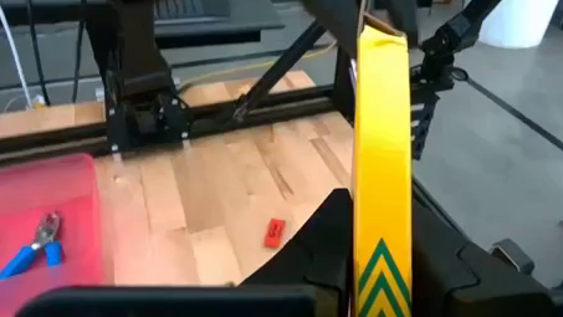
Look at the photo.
**What depth would a depth sensor at the camera report for the spot at pixel (251,127)?
[A] 75.5 centimeters
[B] 120.4 centimeters
[C] 47.3 centimeters**
A

**What distance separates the spot at pixel (230,100) from the spot at pixel (18,198)?
[A] 13.7 centimeters
[B] 37.5 centimeters
[C] 8.3 centimeters
[D] 22.7 centimeters**
B

**between the spot at pixel (434,182) and the spot at pixel (455,110) which is further from camera
[A] the spot at pixel (455,110)
[B] the spot at pixel (434,182)**
A

**distance camera the spot at pixel (18,198)
[A] 58.1 centimeters
[B] 88.7 centimeters
[C] 135.6 centimeters**
A

**distance from camera to the spot at pixel (230,100)?
[A] 146.7 centimeters
[B] 80.2 centimeters**
B

**Between the spot at pixel (195,123) and the spot at pixel (446,87), which is nearer the lens?
[A] the spot at pixel (195,123)
[B] the spot at pixel (446,87)**
A

**Distance from the spot at pixel (455,110) to the spot at pixel (434,182)?
[A] 73.7 centimeters
[B] 163.5 centimeters
[C] 109.7 centimeters
[D] 243.6 centimeters**
A

